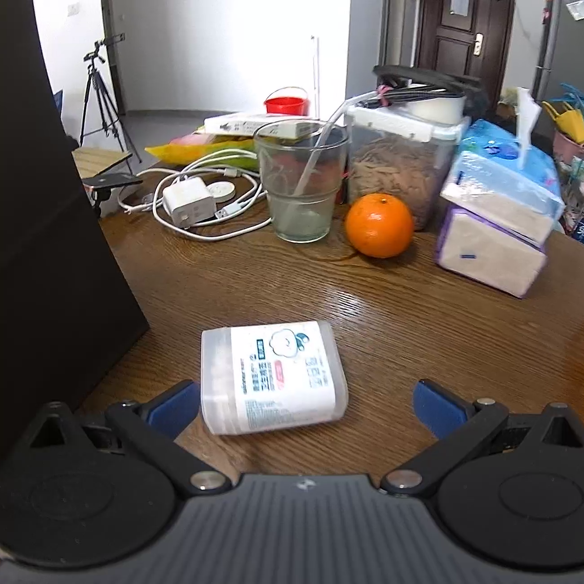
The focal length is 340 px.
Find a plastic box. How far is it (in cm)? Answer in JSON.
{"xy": [271, 376], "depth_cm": 18.5}
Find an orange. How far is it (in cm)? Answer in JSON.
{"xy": [379, 225], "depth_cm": 28.6}
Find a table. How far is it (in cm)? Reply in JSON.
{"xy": [422, 324], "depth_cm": 26.5}
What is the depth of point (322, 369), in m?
0.189
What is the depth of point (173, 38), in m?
2.301
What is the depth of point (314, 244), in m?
0.333
